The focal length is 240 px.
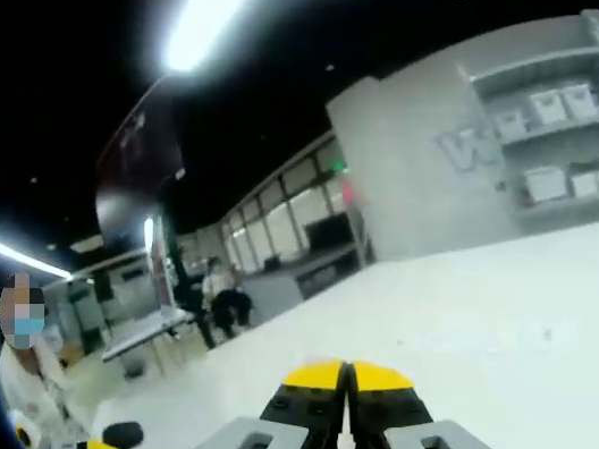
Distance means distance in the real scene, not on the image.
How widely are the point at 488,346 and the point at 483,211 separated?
2635 mm

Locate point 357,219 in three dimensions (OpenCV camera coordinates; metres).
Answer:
(0.776, -0.073, 3.125)

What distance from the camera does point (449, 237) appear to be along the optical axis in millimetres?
2401

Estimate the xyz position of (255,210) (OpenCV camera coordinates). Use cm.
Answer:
(-102.8, -34.1, 555.7)

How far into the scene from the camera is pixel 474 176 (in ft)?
7.020

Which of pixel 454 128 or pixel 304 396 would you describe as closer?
pixel 304 396

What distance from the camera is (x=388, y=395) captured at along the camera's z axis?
65 mm

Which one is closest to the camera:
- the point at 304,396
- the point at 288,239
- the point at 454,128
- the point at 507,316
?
the point at 304,396

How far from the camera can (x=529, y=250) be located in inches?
16.79

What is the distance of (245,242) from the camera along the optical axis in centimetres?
586.3

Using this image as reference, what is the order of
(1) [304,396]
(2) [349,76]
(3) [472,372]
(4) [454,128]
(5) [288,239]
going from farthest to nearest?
1. (5) [288,239]
2. (2) [349,76]
3. (4) [454,128]
4. (3) [472,372]
5. (1) [304,396]

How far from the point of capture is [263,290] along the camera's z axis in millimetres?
2674

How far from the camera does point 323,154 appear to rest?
4249 mm

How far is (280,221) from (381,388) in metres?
5.101

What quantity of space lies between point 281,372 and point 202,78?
2.811 m

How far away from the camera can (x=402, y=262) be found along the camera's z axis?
3.030ft

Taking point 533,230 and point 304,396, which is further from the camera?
point 533,230

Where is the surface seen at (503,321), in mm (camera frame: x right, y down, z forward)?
(303, 141, 240)

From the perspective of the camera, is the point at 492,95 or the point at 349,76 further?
the point at 349,76

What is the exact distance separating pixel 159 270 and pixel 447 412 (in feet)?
2.191

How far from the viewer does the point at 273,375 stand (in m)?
0.363

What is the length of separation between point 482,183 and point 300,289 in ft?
7.682

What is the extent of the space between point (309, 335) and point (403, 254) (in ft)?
8.551
